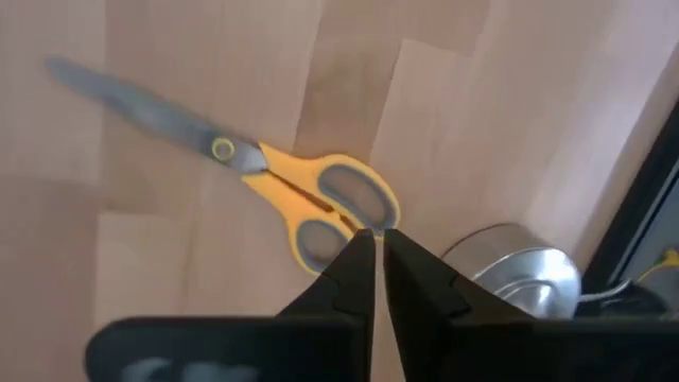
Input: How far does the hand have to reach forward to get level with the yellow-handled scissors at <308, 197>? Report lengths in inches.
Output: About 3.4 inches
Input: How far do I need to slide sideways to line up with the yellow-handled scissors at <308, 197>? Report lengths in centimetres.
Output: Left 2.8 centimetres
